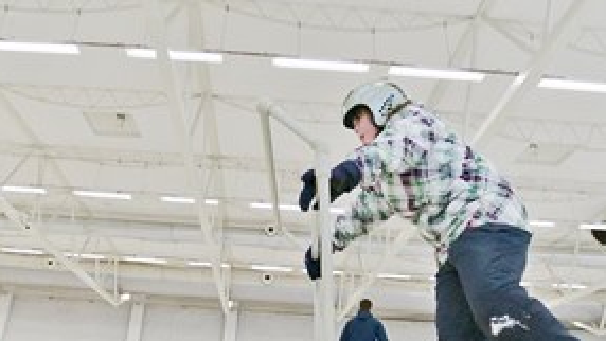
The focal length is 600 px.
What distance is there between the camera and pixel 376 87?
2564mm

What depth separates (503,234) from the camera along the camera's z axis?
2139 mm

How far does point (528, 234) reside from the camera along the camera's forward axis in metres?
2.20

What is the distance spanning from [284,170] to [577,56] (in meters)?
6.47

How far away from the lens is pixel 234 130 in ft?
39.2

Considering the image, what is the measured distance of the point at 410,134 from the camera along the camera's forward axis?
2229 millimetres

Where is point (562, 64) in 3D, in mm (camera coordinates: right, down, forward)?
(3991, -1625, 9558)

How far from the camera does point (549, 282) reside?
18050 millimetres

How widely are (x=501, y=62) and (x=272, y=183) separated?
7568 millimetres

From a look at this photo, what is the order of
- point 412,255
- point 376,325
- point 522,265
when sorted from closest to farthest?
point 522,265, point 376,325, point 412,255

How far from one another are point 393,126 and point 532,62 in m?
5.24

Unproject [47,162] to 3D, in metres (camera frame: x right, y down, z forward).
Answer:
(-6.06, -0.19, 14.00)

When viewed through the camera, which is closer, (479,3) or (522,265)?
(522,265)

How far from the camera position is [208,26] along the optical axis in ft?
29.3

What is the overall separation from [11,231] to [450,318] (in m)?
16.3

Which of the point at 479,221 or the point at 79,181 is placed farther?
the point at 79,181

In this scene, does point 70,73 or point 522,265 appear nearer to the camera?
point 522,265

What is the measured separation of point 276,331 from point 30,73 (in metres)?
15.7

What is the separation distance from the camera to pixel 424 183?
2.22 metres

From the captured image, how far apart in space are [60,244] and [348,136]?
38.6 feet

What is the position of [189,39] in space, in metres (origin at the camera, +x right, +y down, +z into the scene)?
(-1.69, -1.94, 8.92)

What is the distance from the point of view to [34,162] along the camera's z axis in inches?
558

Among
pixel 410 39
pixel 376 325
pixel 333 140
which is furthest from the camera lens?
pixel 333 140
